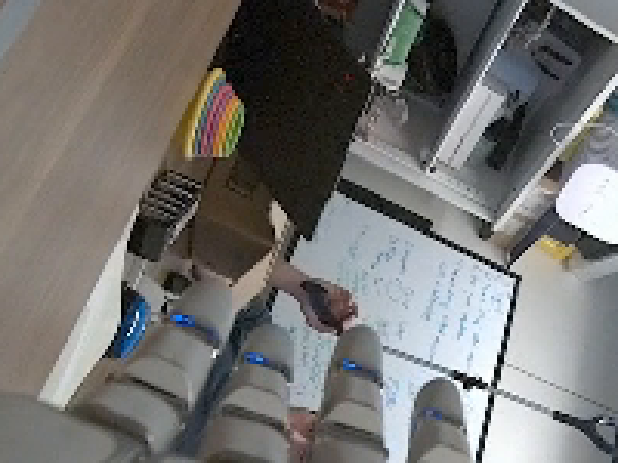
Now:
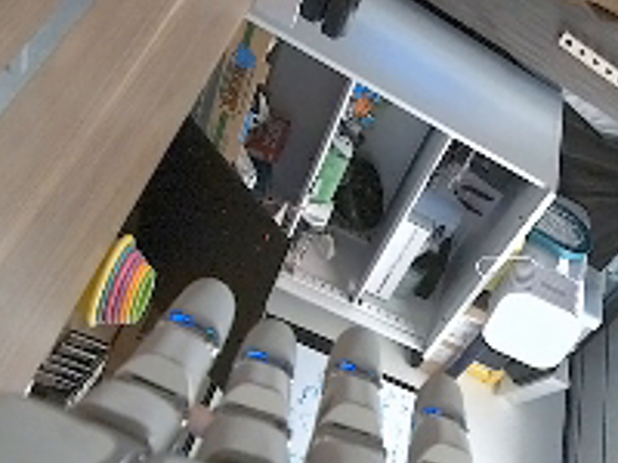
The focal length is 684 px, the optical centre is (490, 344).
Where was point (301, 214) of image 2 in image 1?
[374, 75]
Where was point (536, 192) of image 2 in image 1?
[617, 54]
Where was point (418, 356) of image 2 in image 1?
[488, 227]
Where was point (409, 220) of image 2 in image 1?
[483, 84]
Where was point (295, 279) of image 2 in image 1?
[367, 144]
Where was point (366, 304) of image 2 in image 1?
[437, 172]
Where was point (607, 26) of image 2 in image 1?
out of view
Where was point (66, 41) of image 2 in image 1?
out of view
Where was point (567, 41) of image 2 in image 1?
out of view
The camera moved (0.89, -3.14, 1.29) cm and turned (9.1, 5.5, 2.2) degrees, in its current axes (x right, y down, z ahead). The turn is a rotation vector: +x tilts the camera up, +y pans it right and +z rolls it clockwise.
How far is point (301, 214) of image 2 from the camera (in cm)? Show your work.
Match in image 1: (374, 75)
Lens distortion: small, but non-square pixels can throw off triangulation
Depth by eye ≈ 225.0 cm
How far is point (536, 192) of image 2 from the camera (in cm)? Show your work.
Match in image 1: (617, 54)
Lens distortion: small, but non-square pixels can throw off triangulation
Depth by eye ≈ 211.3 cm
